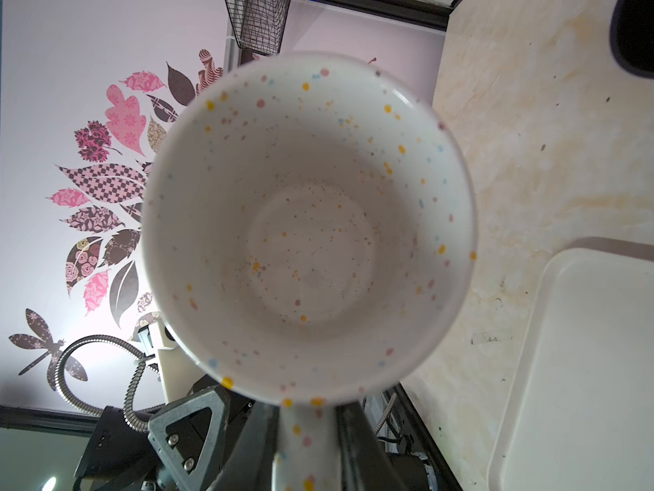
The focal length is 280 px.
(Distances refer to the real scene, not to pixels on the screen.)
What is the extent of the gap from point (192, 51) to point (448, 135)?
712 millimetres

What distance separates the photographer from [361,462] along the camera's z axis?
61 millimetres

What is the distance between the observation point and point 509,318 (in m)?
0.336

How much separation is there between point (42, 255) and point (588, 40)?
1.002 meters

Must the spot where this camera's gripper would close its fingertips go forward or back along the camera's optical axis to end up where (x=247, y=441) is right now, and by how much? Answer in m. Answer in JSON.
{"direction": "back", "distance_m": 0.031}

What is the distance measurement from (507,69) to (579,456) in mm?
415

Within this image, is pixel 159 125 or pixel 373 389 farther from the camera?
pixel 159 125

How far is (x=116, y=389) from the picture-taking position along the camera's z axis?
0.667 meters

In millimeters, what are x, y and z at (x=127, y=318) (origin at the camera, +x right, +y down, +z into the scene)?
(-492, 166, 645)

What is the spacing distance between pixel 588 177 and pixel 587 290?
9.7 centimetres

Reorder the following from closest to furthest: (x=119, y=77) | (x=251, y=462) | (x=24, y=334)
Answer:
1. (x=251, y=462)
2. (x=119, y=77)
3. (x=24, y=334)

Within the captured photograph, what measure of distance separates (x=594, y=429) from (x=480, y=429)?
0.457 feet

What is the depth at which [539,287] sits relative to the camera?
29.1cm

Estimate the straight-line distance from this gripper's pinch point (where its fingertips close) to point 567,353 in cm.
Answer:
28.3

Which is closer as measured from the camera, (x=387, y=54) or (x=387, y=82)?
(x=387, y=82)

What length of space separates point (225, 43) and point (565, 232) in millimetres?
664

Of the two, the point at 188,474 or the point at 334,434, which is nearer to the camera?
the point at 334,434

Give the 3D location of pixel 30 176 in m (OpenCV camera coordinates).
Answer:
(-0.675, -0.146, 0.566)

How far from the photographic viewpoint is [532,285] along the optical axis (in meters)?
0.312

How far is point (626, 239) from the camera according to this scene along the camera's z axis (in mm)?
237

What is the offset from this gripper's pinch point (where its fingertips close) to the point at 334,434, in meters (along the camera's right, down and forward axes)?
(0.010, -0.004, -0.027)

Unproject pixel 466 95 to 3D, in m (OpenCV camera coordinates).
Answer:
(0.234, -0.237, 0.472)

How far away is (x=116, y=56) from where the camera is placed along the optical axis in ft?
1.812

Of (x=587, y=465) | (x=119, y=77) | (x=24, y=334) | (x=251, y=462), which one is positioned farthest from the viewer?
(x=24, y=334)

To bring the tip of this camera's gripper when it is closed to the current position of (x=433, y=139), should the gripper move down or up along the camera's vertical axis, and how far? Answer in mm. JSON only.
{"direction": "up", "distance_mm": 72}

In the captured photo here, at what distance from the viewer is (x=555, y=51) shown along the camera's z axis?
318 millimetres

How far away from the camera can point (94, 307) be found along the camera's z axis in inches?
24.83
